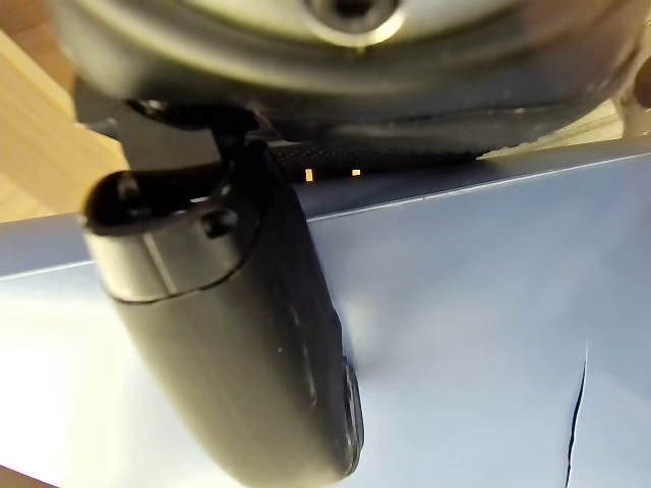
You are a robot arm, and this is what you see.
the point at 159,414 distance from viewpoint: 4.1 inches
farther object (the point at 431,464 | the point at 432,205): the point at 431,464
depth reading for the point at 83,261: 3.1 inches
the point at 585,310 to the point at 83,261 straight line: 5.7 inches
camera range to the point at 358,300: 3.5 inches
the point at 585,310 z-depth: 3.7 inches
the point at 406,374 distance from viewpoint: 4.0 inches
